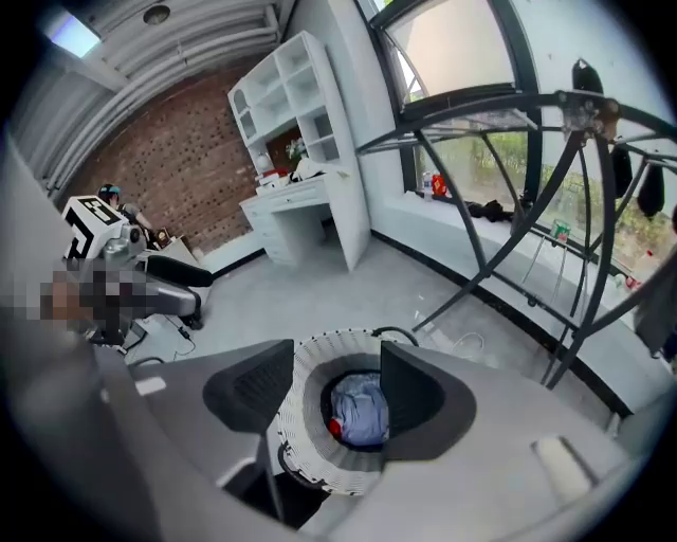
Prompt: Between pixel (352, 139) and pixel (233, 286), which is at greater depth?
Response: pixel (233, 286)

Prompt: pixel (203, 231) or pixel (390, 169) nearer to camera
Response: pixel (390, 169)

Prompt: Okay, pixel (280, 141) versus pixel (396, 238): which one's closer to the camera?
Response: pixel (396, 238)

Prompt: Would you say pixel (335, 158) sits under 3.1 m away from the camera? Answer yes or no.
Response: yes

Prompt: what is distance between pixel (390, 169) and pixel (233, 286)
Report lengths in metres.
Response: about 2.01 m

Prompt: How far off is pixel (335, 158) from pixel (396, 238) (metres)?
Response: about 0.90 m

Prompt: how far pixel (203, 231) from pixel (352, 139)
Report lengths in metres.
Response: about 2.07 m

